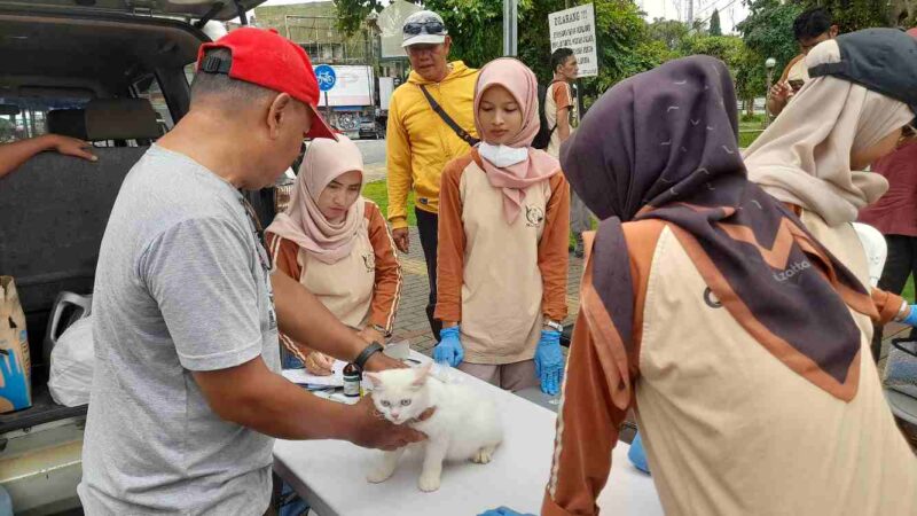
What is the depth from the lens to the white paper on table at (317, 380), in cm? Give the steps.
Edge pixels: (281, 372), (346, 364)
Actual size across the view ~ 23.6 cm
Size in the image = sqrt((346 - 281)**2 + (372 - 364)**2) = 65 px
Focal length ~ 630 px
Depth = focal length * actual size / size in the image = 630 * 23.6 / 65 = 228.7 cm
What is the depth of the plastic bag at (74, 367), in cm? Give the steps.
Edge pixels: (79, 318), (70, 406)
Actual size across the view ~ 35.7 cm
Size in the image = sqrt((79 - 70)**2 + (406 - 318)**2) = 88 px
Depth = focal length * actual size / size in the image = 630 * 35.7 / 88 = 255.6 cm
